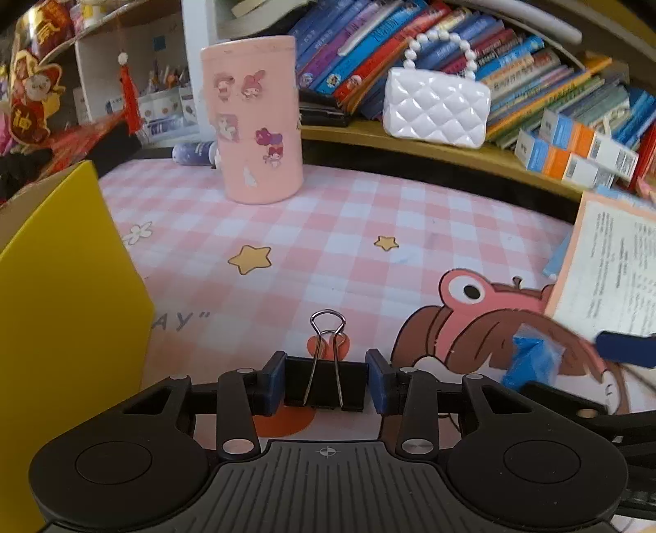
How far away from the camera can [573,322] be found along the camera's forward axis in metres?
0.178

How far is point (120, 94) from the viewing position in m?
0.487

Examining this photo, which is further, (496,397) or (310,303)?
(310,303)

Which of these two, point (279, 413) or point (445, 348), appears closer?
point (279, 413)

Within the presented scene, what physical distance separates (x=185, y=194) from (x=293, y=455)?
0.334m

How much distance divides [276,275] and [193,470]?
17.8 cm

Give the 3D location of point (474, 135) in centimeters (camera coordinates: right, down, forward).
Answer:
(16.9, -17.3, 29.9)

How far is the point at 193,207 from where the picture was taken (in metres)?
0.295

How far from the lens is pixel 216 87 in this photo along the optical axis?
212 mm

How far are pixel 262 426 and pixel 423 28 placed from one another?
1.429 feet

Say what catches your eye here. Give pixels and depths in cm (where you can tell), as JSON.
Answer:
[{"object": "pink sticker-covered cylinder", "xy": [254, 119], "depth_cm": 23.0}, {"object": "black binder clip", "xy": [324, 385], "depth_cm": 14.8}, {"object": "white quilted purse", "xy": [436, 108], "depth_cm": 28.6}, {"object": "yellow box", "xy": [61, 307]}]

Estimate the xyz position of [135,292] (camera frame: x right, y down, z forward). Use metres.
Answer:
(-0.123, 0.006, 0.167)

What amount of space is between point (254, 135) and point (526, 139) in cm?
31.8

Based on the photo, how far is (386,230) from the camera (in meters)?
0.262

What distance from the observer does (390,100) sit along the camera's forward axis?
292mm

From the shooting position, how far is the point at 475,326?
0.189m

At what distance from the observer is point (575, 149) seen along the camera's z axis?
0.255 metres
